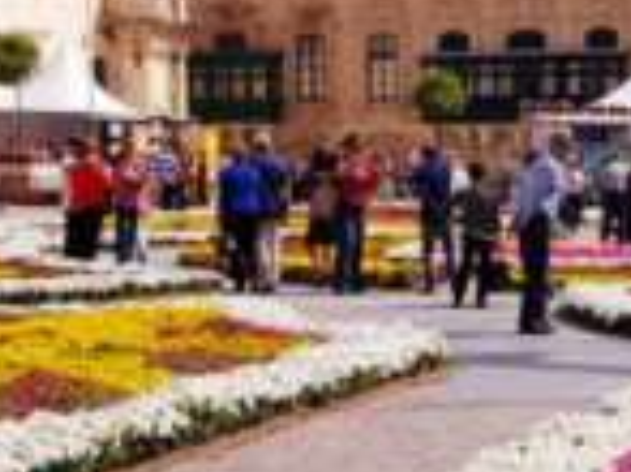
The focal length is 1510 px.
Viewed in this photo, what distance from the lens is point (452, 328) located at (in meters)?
15.6

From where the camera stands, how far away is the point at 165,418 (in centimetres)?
936

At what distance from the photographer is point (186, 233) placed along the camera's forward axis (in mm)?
28299

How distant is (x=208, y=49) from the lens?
2643 inches

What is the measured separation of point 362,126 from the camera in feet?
212

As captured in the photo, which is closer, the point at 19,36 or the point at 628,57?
the point at 19,36

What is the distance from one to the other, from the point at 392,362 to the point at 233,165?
6525 mm

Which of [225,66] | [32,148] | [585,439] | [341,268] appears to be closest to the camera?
[585,439]

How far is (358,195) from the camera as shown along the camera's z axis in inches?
739

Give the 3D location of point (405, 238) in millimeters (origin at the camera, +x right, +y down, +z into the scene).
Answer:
(1582, 22, 26304)

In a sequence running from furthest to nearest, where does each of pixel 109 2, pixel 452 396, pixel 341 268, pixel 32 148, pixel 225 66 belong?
pixel 225 66 > pixel 109 2 > pixel 32 148 > pixel 341 268 > pixel 452 396

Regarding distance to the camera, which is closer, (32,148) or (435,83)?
(32,148)

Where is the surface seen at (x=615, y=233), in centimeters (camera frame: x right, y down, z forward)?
(566, -5, 2824)

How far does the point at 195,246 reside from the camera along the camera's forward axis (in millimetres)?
24697

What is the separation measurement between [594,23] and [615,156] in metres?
27.6

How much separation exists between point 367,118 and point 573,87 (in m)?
9.29

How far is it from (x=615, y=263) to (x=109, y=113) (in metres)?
25.7

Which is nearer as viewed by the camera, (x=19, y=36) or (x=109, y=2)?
(x=19, y=36)

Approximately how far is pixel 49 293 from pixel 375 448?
7.98 metres

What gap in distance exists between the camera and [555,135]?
3474 centimetres

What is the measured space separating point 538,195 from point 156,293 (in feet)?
16.2

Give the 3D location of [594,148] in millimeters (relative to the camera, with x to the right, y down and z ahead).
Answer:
(6681, -2117, 35784)

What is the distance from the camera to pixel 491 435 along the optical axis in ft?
32.7
